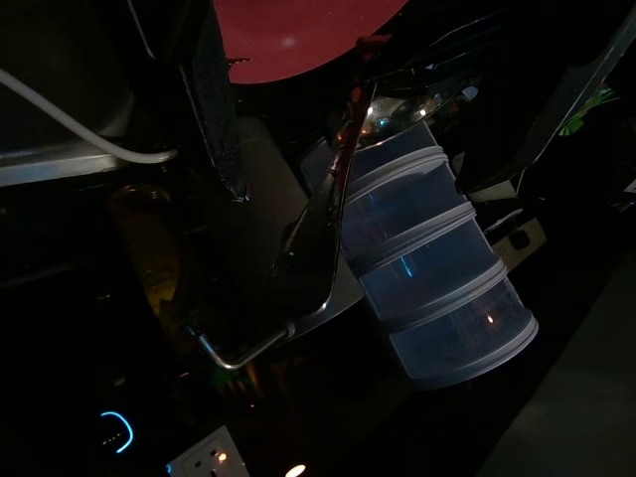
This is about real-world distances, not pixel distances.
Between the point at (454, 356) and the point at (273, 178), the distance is 0.357 meters.
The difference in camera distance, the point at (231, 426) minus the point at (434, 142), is -0.090 meters.
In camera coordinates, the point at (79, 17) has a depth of 0.366 meters.
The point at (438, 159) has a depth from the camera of 0.603 meters.
